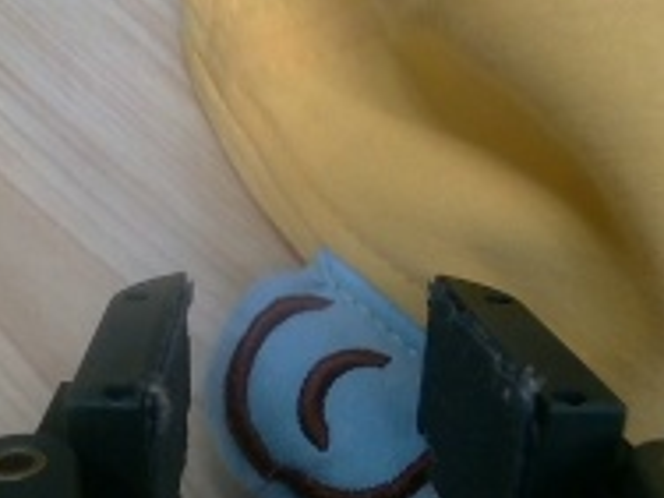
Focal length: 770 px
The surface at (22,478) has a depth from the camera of 6 centimetres.
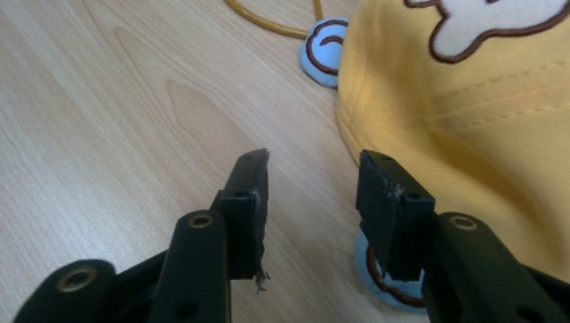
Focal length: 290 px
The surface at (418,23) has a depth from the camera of 12 centimetres.
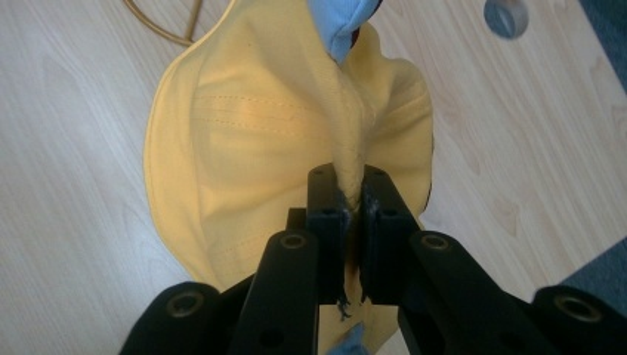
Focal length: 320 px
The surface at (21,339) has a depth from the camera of 23 centimetres.
